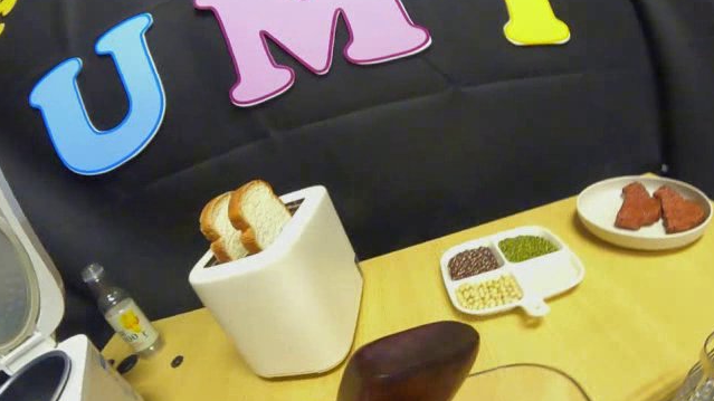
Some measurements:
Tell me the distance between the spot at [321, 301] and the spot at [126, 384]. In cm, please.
26.6cm
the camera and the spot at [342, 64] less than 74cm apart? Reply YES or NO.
YES
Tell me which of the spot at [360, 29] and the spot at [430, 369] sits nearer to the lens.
the spot at [430, 369]
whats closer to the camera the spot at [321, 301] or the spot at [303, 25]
the spot at [321, 301]
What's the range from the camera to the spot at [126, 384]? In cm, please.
29.6cm
